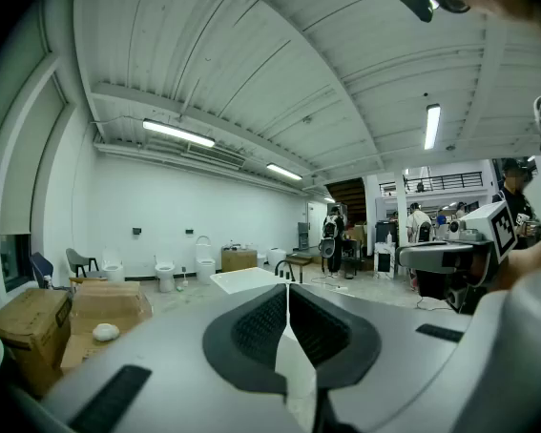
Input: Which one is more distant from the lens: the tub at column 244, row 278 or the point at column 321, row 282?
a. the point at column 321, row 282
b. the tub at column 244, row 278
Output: a
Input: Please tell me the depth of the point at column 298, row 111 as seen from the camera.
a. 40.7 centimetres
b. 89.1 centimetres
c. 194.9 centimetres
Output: c
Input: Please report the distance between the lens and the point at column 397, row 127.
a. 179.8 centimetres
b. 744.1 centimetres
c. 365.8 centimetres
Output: a
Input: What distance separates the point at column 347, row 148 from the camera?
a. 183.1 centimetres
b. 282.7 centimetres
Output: b
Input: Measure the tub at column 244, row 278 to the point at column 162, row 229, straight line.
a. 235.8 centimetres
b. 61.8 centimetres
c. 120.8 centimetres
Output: a
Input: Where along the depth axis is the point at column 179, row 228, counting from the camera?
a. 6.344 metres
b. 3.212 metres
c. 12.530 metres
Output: b
